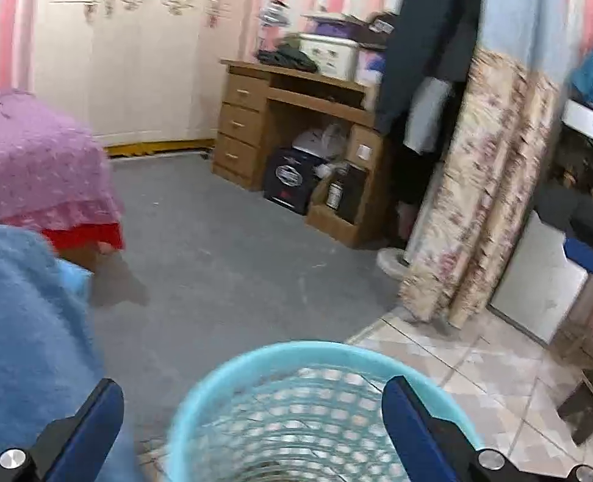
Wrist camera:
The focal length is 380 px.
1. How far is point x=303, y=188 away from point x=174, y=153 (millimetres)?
1184mm.
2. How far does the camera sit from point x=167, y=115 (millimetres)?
2463mm.
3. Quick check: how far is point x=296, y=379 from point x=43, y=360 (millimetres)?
220mm.
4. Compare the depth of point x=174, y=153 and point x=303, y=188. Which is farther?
Point x=174, y=153.
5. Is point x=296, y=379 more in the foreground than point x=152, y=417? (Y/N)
Y.
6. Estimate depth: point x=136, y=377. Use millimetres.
820mm.
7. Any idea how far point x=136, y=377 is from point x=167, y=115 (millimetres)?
2120mm.
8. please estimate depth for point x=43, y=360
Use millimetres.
235mm.
